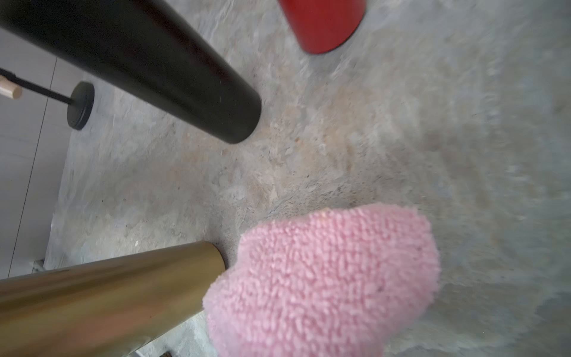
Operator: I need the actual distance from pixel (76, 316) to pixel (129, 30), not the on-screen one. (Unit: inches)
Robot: 6.2
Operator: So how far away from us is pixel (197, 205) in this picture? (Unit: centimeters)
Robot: 25.5
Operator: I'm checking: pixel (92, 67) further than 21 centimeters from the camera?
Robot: Nope.
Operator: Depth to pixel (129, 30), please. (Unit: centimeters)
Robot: 11.5
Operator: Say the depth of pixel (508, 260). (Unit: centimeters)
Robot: 11.6
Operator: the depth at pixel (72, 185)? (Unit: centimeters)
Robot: 50.1
